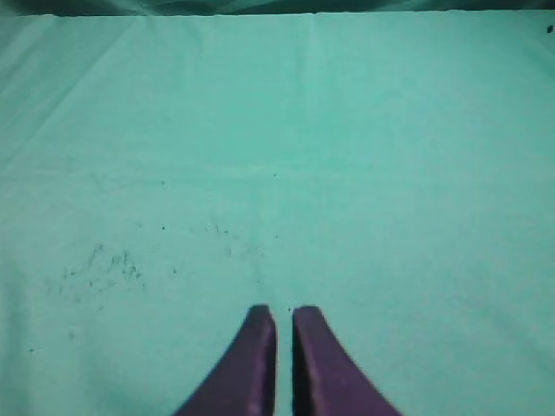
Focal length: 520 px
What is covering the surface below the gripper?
A green cloth
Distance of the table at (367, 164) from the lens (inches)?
Approximately 15.7 inches.
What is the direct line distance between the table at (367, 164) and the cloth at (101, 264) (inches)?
Approximately 8.0 inches.
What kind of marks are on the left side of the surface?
Small dark specks and smudges
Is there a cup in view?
No
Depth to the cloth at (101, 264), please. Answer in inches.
Approximately 13.1 inches.
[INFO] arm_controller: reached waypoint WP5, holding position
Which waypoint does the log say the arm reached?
WP5
